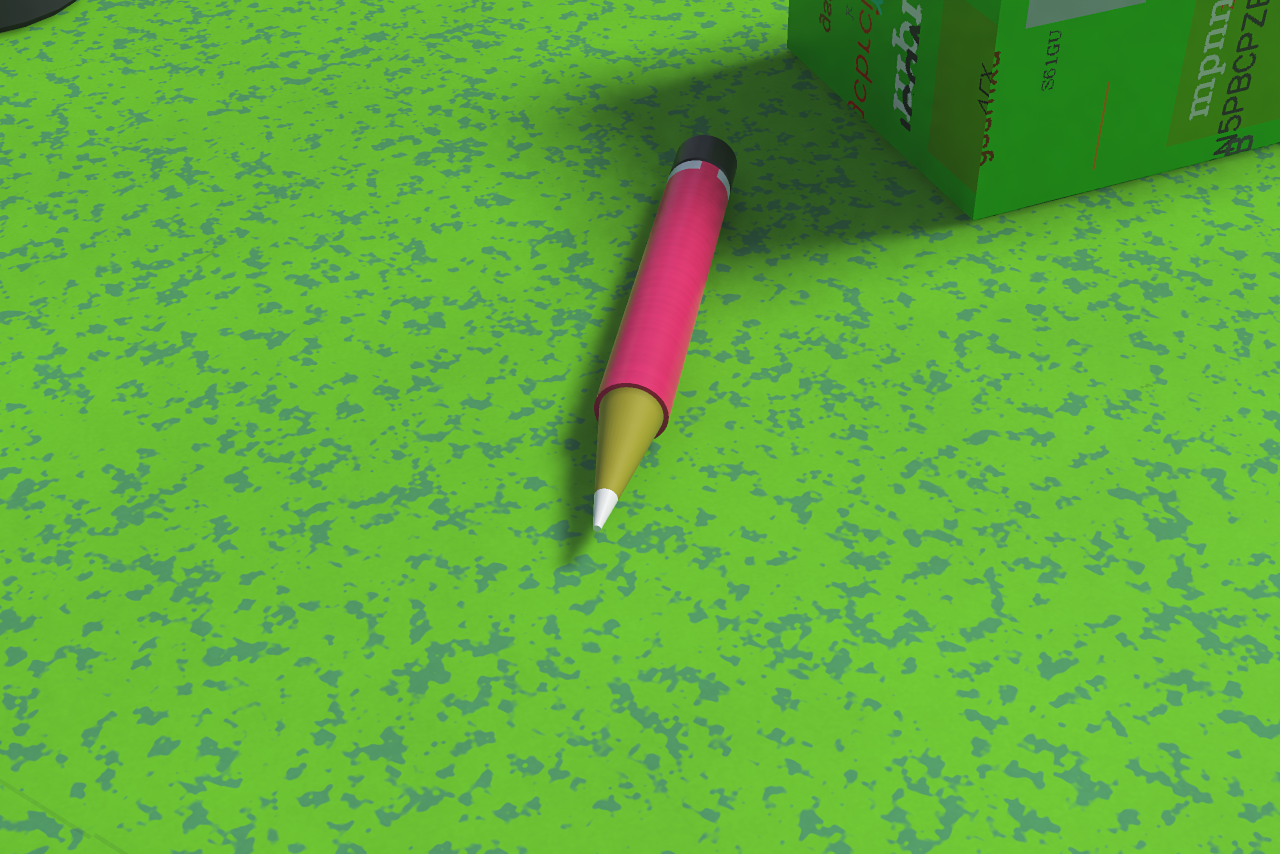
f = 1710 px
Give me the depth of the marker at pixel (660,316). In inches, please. That's 10.4 in.
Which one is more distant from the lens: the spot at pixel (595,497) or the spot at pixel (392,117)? My answer is the spot at pixel (392,117).
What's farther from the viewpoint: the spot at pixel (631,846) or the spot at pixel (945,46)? I'd go with the spot at pixel (945,46).
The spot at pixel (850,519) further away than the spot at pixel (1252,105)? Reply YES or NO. NO
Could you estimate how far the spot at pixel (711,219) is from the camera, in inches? The spot at pixel (711,219) sits about 11.4 in away.
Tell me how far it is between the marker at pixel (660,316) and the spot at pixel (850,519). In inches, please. My estimate is 1.8 in.
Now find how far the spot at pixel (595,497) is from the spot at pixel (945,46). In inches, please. The distance is about 4.4 in.
